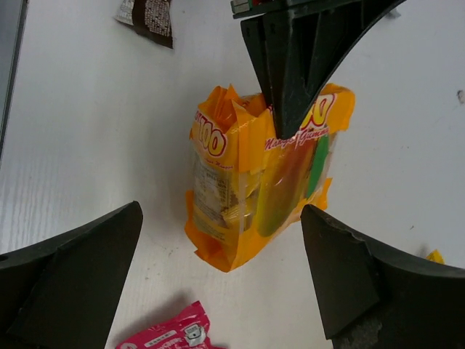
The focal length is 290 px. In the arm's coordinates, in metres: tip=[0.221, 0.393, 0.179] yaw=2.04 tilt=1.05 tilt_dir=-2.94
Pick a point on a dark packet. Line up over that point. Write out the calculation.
Dark packet: at (147, 16)
Spot straight below the gripper: (162, 209)
Offset right in the picture ≈ -0.027 m
Offset up in the picture ≈ 0.181 m
Picture right, in the arm's axes = (cos(yaw), sin(yaw)) = (cos(2.04), sin(2.04)) = (-0.452, 0.892)
Picture up, in the arm's axes = (-sin(yaw), cos(yaw)) = (-0.892, -0.452)
Move = offset right · picture right + offset up · picture up = -0.027 · (-0.452, 0.892) + 0.181 · (-0.892, -0.452) = (-0.149, -0.106) m
Target = tip + move = (0.221, 0.393) + (-0.149, -0.106) = (0.072, 0.287) m
Distance to move = √((-0.149)² + (-0.106)²) = 0.183 m
Lined up before the move (within 0.02 m)? 0.183 ≥ 0.02, so no
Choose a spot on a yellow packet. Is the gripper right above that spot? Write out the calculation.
Yellow packet: at (256, 178)
Spot straight below the gripper: (162, 209)
Offset right in the picture ≈ 0.038 m
Offset up in the picture ≈ 0.021 m
Picture right, in the arm's axes = (cos(yaw), sin(yaw)) = (cos(2.04), sin(2.04)) = (-0.452, 0.892)
Picture up, in the arm's axes = (-sin(yaw), cos(yaw)) = (-0.892, -0.452)
Move = offset right · picture right + offset up · picture up = 0.038 · (-0.452, 0.892) + 0.021 · (-0.892, -0.452) = (-0.036, 0.024) m
Target = tip + move = (0.221, 0.393) + (-0.036, 0.024) = (0.185, 0.417) m
Distance to move = √((-0.036)² + 0.024²) = 0.043 m
Lined up (within 0.02 m)? 0.043 ≥ 0.02, so no
